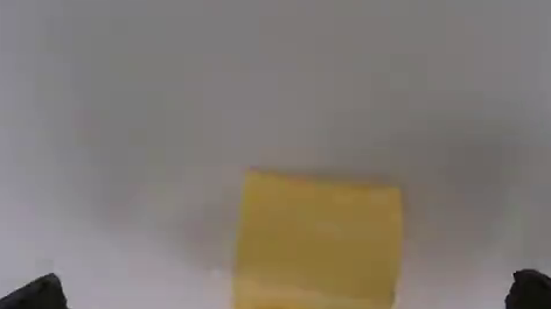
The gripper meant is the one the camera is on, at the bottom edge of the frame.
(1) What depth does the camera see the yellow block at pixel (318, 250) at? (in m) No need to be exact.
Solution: 0.08 m
